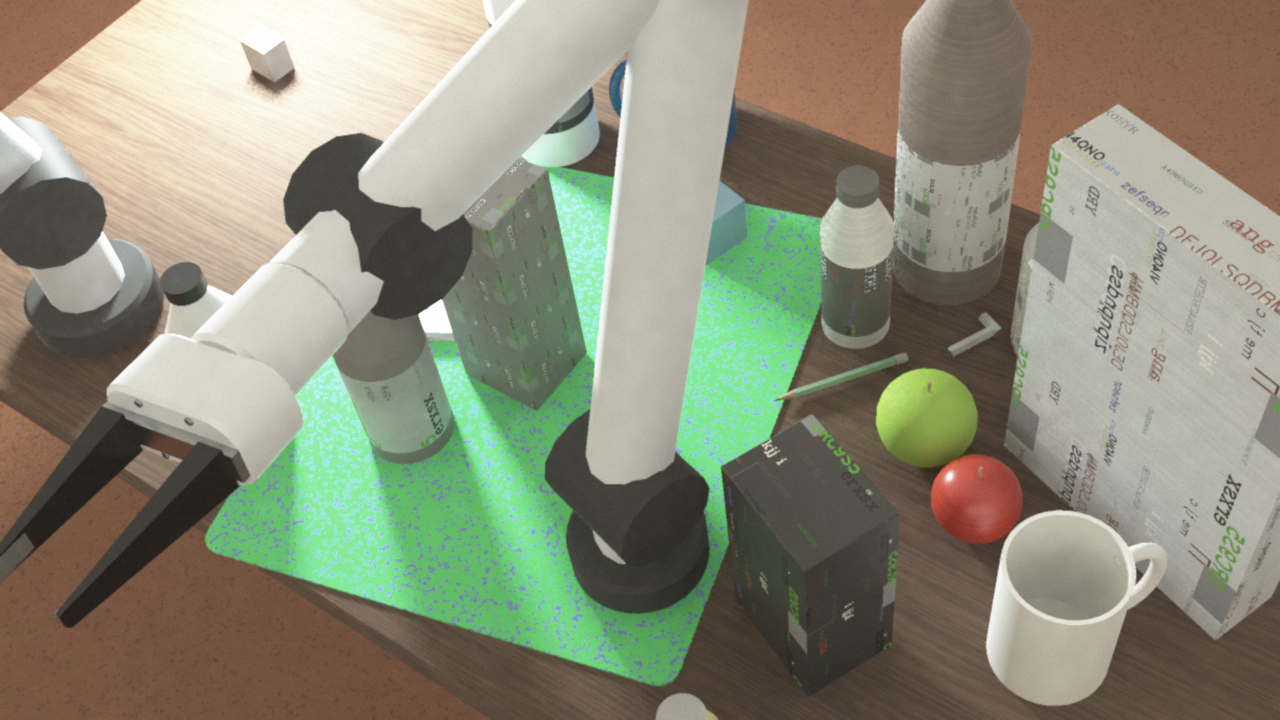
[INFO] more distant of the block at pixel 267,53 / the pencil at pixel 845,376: The block
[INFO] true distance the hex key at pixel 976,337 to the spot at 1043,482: 0.134 metres
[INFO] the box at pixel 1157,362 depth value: 0.871 metres
